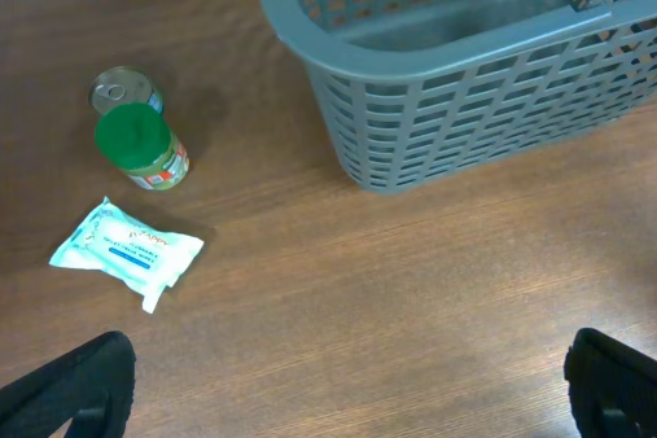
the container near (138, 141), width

Approximately 6.2cm.

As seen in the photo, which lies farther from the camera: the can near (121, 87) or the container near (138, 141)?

I think the can.

